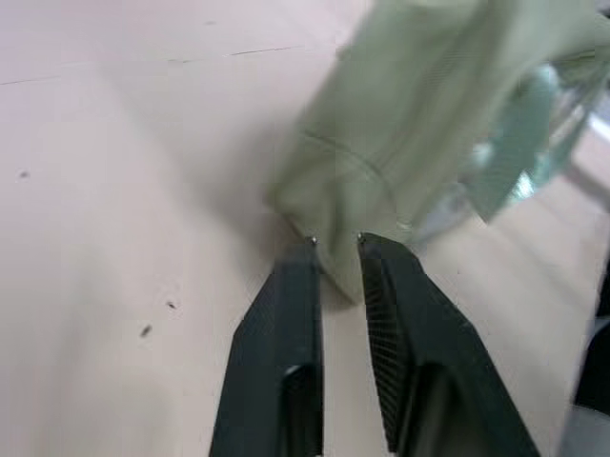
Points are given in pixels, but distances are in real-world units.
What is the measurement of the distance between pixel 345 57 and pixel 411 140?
46 millimetres

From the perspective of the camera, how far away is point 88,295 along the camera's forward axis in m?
0.170

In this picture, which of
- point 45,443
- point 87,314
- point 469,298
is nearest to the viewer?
point 45,443

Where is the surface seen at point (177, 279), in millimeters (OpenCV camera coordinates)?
(-68, 27, 192)

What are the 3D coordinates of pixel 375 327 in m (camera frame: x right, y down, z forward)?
(0.013, 0.020, 0.077)

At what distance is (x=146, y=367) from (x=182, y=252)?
6.4 centimetres

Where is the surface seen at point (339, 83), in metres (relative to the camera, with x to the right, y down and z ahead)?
(0.013, -0.063, 0.164)

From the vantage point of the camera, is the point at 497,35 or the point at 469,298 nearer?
the point at 497,35

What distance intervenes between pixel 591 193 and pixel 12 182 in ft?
1.883

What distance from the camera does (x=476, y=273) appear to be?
28.2 cm

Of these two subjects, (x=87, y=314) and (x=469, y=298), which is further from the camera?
(x=469, y=298)

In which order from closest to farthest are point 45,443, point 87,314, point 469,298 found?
point 45,443 < point 87,314 < point 469,298

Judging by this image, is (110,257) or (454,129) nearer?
(454,129)

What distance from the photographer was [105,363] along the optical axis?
0.507 feet

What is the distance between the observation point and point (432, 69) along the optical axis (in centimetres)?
15.0

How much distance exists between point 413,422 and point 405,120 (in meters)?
0.125

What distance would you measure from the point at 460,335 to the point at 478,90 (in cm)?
11.0

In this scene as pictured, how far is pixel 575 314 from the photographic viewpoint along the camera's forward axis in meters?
0.295

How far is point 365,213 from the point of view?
175mm

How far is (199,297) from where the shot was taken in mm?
190

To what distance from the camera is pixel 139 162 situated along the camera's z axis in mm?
232

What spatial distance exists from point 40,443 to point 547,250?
0.379 metres

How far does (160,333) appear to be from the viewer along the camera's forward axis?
0.171m
